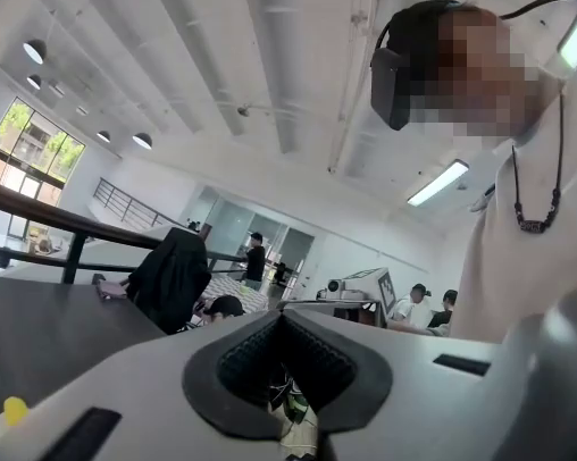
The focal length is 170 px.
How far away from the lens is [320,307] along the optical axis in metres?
0.20

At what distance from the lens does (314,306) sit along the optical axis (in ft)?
0.65

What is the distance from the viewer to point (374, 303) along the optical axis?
0.24 metres

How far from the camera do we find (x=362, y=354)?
2.17 inches

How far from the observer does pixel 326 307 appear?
0.20 meters

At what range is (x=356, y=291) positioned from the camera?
265 mm
